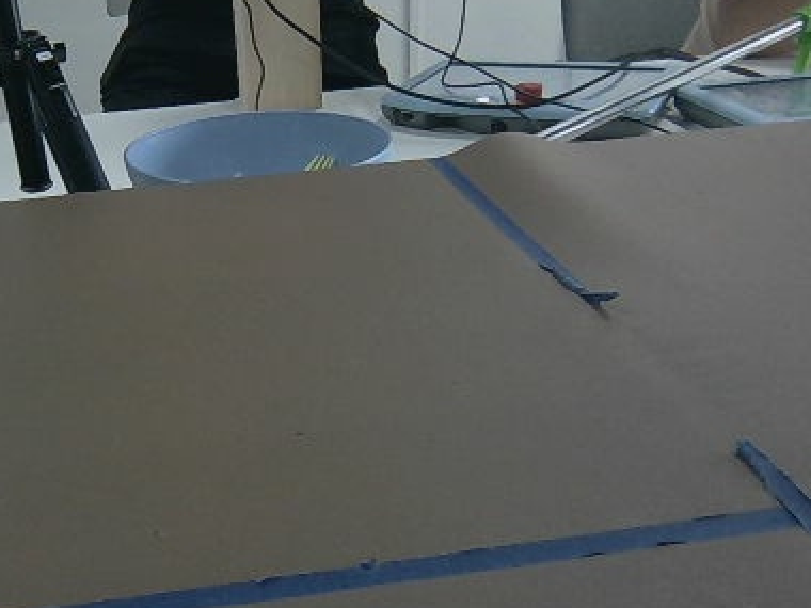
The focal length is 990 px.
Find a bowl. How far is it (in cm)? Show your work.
Position in the image: (257, 144)
Edges: (124, 157), (383, 130)
Size in pixels = √((383 - 124)² + (157 - 130)²) = 260 px
Actual size ≈ 19.4 cm
Distance = focal length · actual size / size in pixels = 990 · 19.4 / 260 = 73.9 cm
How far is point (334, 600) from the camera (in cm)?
27.8
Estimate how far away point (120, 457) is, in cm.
35.0
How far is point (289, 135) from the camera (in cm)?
79.9
